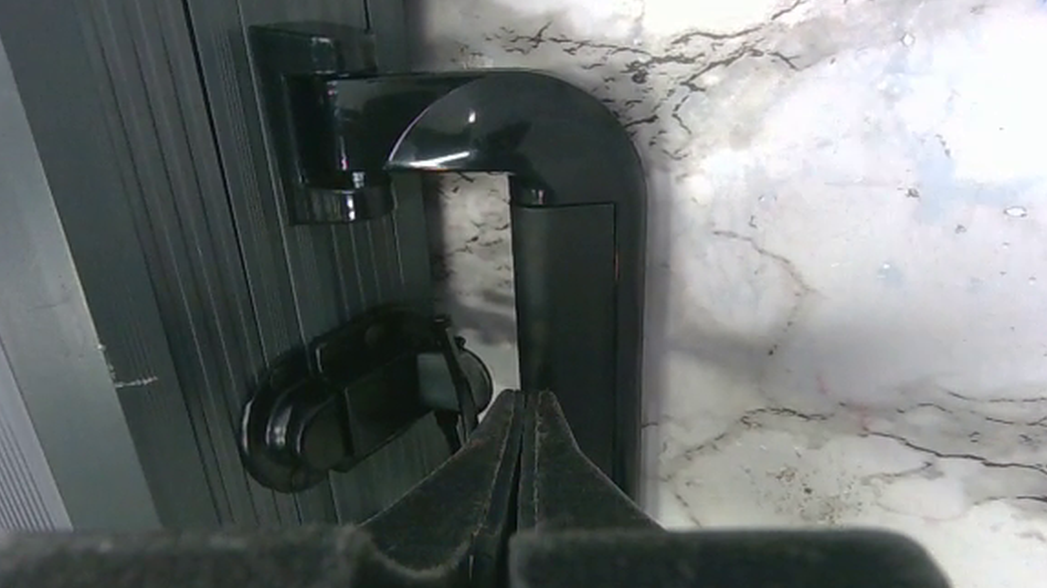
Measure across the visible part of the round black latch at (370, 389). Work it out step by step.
Actual size ≈ 5.3 cm
Opposite edges: (242, 426), (479, 359)
Size in the image = √((479 - 242)² + (426 - 359)²) = 246 px
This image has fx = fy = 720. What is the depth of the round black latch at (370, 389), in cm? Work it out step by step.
Depth = focal length × actual size / size in the image = 720 × 5.3 / 246 = 15.5 cm
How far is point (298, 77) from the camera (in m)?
0.13
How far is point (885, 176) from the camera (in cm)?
12.5
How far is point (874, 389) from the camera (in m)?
0.14
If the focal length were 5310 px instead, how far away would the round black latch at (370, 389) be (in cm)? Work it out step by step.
Depth = focal length × actual size / size in the image = 5310 × 5.3 / 246 = 114.4 cm
